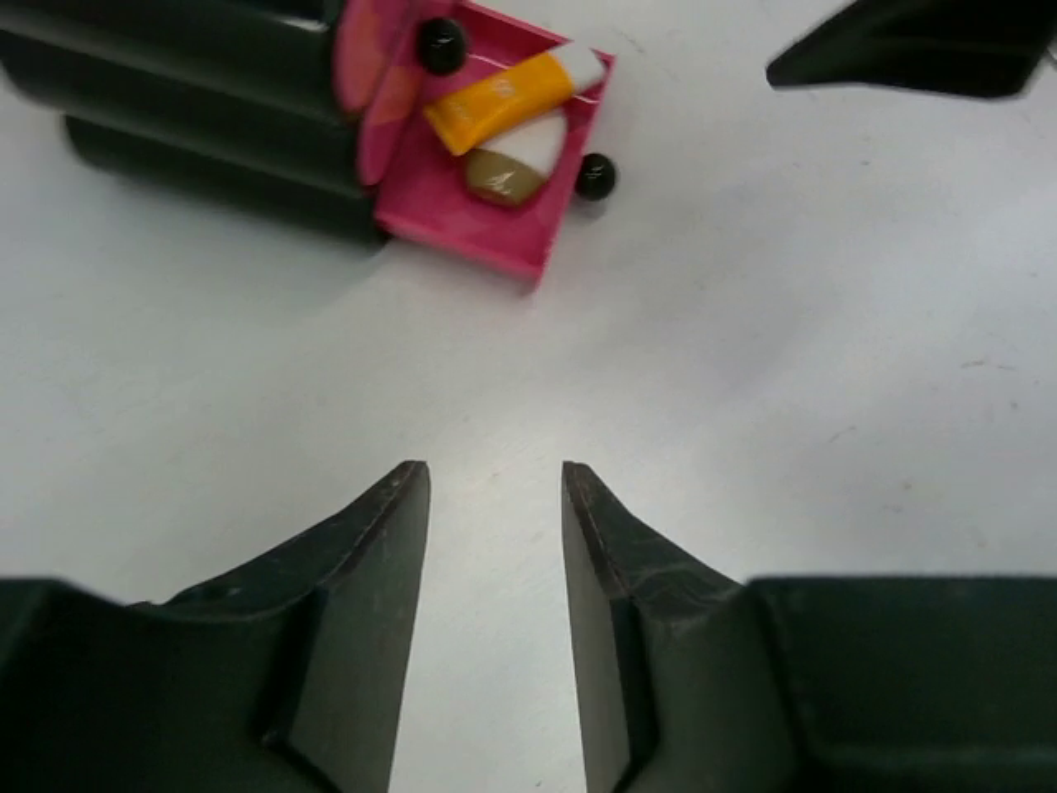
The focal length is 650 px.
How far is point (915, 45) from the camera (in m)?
0.209
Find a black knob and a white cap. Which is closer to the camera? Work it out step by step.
Black knob: at (441, 42), depth ≈ 34.7 cm
White cap: at (582, 65), depth ≈ 40.9 cm
Depths: 34.7 < 40.9
Closer to the camera: black knob
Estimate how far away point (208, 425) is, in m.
0.384
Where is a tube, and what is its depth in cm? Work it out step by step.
Location: (468, 116)
Edge pixels: (504, 71), (529, 120)
Apparent size = sqrt((529 - 504)^2 + (120 - 71)^2) = 55 px
Real size ≈ 3.2 cm
Distance = focal length * real size / apparent size = 650 * 3.2 / 55 = 37.8 cm
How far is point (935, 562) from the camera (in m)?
0.392
